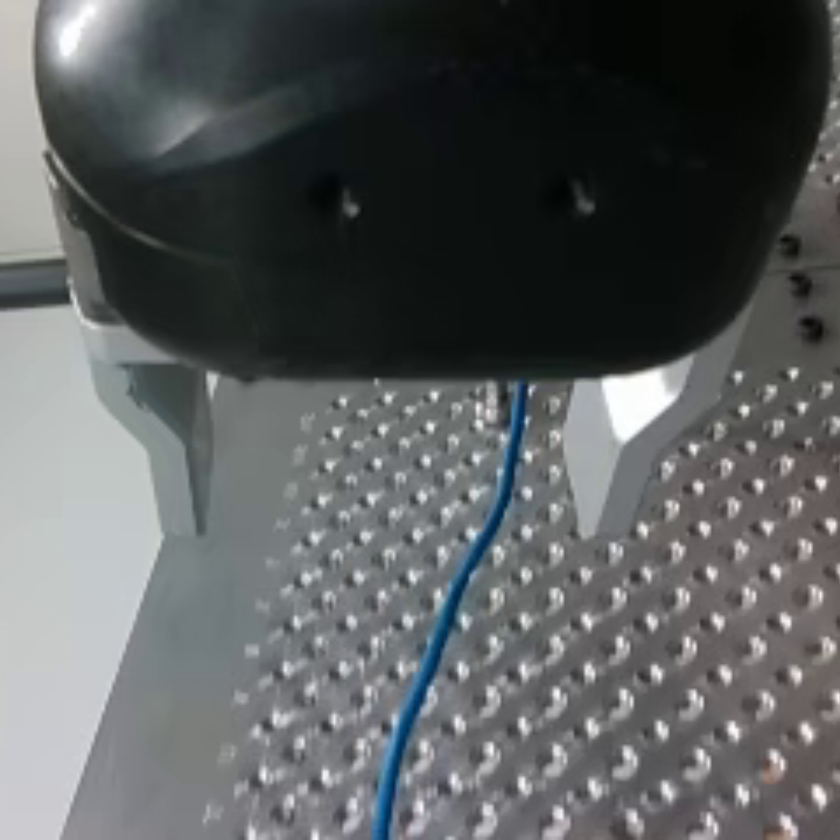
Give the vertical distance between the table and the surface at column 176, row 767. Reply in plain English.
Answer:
Its height is 0mm.
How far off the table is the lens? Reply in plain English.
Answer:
The camera is at 293mm.
